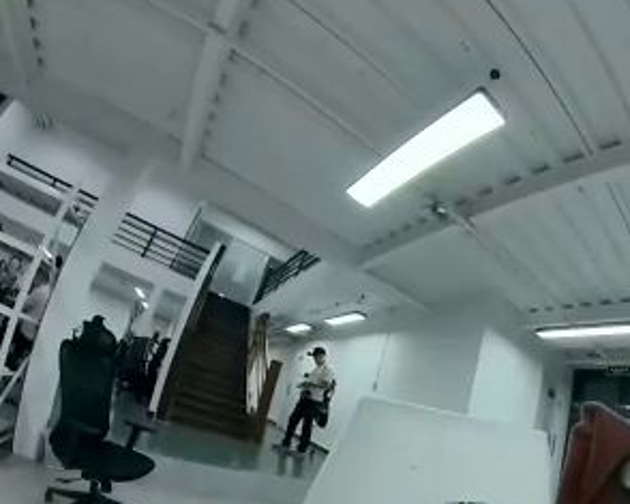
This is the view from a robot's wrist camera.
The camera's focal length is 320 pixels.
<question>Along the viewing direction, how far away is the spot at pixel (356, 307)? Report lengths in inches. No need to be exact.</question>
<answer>Around 205 inches.</answer>
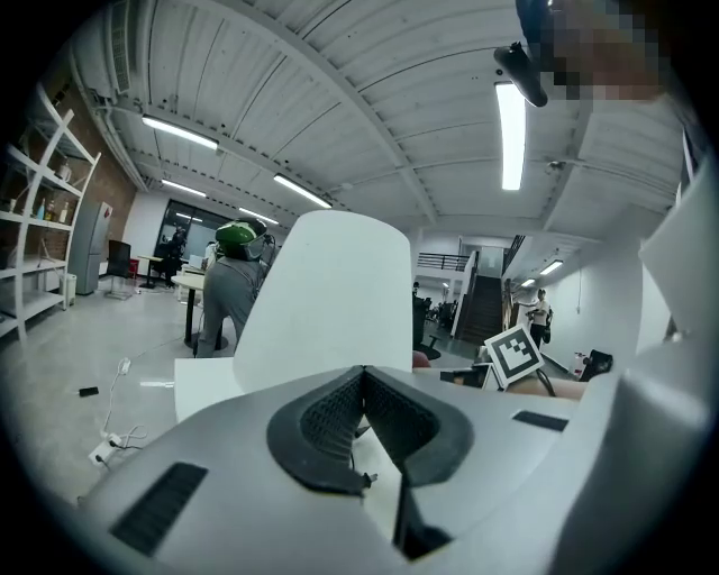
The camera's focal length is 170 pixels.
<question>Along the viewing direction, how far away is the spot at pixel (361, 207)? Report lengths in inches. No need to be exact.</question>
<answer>Around 146 inches.</answer>
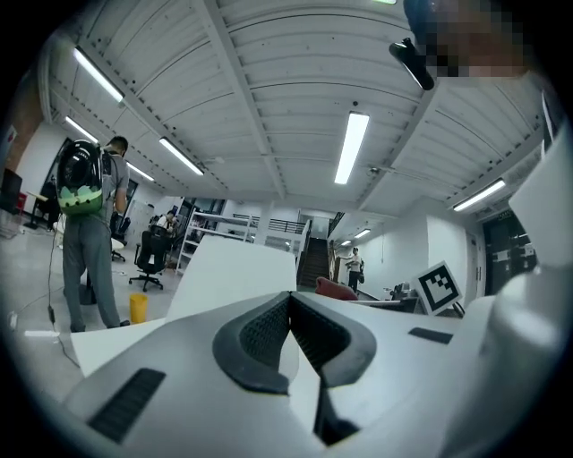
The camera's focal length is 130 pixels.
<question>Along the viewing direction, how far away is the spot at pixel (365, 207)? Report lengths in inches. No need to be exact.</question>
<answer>Around 129 inches.</answer>
